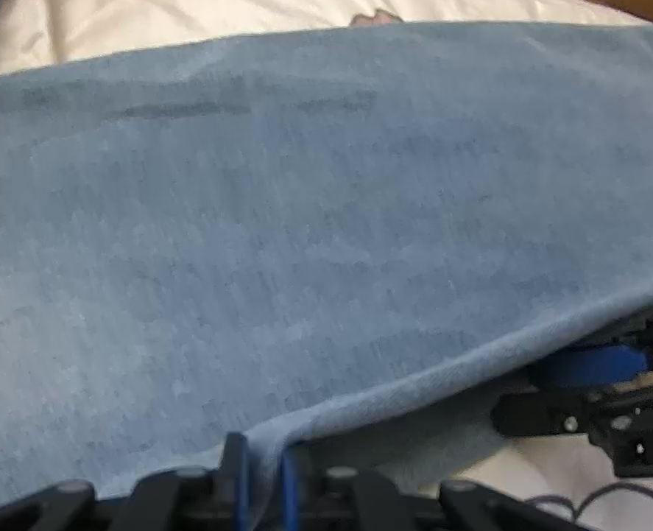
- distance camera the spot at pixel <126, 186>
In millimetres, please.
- The camera is 233 mm from the spot at pixel <126, 186>.
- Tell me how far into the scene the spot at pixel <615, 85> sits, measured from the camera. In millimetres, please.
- It's roughly 343 mm from the lens.
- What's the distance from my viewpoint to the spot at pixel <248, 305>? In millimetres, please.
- The depth is 219 mm.
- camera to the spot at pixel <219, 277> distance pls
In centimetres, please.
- That's 22.2 cm.
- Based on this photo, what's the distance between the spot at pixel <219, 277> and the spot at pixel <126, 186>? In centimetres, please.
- roughly 6.2 cm
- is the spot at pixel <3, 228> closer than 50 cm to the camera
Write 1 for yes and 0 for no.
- 1
